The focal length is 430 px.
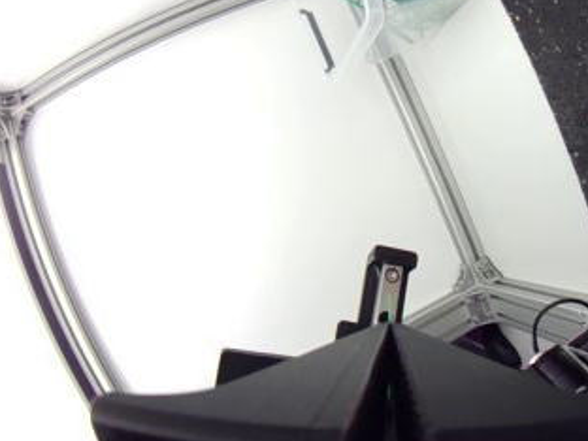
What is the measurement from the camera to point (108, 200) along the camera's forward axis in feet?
2.485

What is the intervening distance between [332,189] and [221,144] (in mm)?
220

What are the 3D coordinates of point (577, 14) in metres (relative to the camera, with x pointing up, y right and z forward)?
(0.195, 0.249, 0.296)

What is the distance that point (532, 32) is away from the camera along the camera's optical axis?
37.1 centimetres

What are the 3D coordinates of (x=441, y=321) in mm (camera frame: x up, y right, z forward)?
(-191, 270, 750)

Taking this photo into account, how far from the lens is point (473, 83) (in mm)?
551

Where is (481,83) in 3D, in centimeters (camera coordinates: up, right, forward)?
(19.4, 25.4, 53.4)

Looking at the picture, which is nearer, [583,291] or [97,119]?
[583,291]

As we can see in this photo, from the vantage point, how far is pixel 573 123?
0.369 metres

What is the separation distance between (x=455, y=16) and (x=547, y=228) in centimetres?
33.1

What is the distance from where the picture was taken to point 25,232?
0.711 meters

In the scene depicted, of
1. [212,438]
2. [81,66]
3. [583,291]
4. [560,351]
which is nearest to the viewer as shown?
[212,438]

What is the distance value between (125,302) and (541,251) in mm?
726

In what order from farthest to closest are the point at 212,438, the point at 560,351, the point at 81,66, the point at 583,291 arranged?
the point at 81,66
the point at 583,291
the point at 560,351
the point at 212,438

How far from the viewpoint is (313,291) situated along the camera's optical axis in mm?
777

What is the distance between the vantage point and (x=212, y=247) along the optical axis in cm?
76.8

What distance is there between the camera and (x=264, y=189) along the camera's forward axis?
77.2 cm

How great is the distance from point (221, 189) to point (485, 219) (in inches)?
18.63

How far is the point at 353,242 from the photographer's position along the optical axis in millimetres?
781

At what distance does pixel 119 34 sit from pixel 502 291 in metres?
0.846

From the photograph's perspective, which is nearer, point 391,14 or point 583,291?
point 391,14

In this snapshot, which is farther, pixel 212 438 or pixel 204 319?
pixel 204 319

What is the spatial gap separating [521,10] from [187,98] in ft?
1.927
